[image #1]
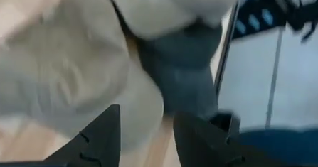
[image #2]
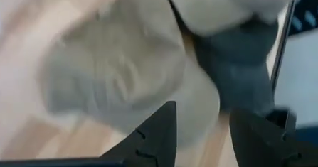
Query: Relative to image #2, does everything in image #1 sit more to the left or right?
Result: Left
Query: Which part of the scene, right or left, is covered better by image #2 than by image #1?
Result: Left
